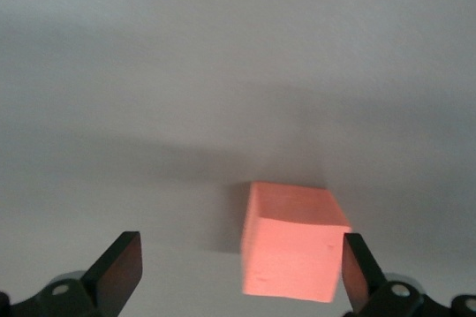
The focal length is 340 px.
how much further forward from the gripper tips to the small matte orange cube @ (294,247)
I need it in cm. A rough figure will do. 5 cm.
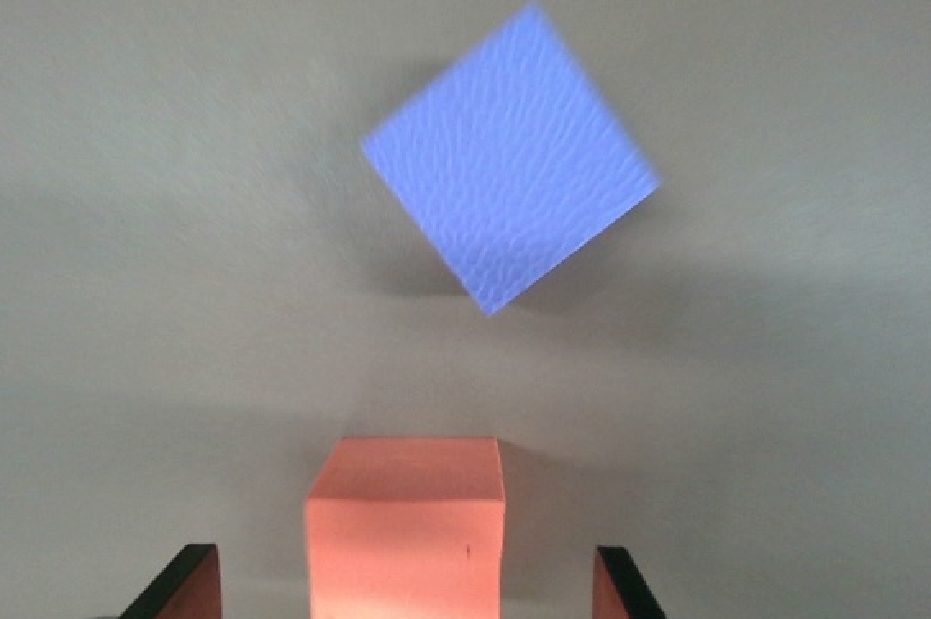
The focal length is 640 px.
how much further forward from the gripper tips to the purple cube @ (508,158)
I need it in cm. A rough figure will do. 2 cm.
